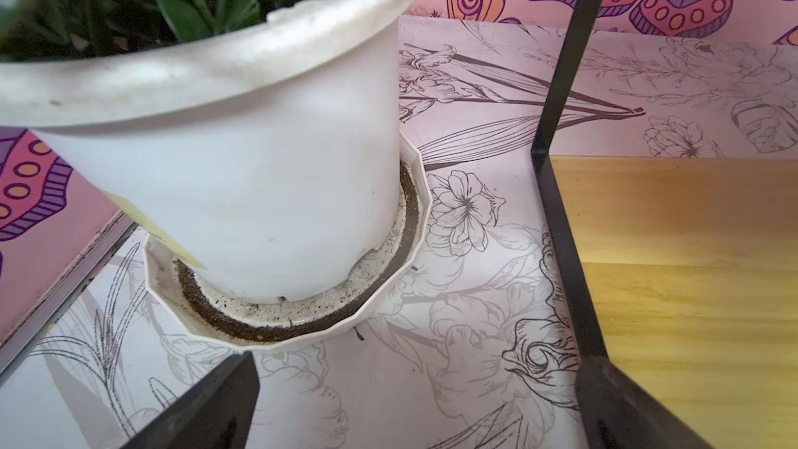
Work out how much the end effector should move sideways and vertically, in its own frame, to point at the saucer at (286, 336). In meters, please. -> 0.066 meters to the left, 0.053 meters down
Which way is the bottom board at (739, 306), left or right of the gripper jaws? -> right
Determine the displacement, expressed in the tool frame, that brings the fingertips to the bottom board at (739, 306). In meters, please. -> 0.158 meters to the right, 0.039 meters down, 0.062 meters forward
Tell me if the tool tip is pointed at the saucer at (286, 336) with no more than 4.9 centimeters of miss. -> nope
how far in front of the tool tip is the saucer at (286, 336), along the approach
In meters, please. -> 0.057 meters
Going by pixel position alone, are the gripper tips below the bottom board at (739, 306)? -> yep
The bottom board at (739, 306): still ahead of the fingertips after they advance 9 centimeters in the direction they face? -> nope
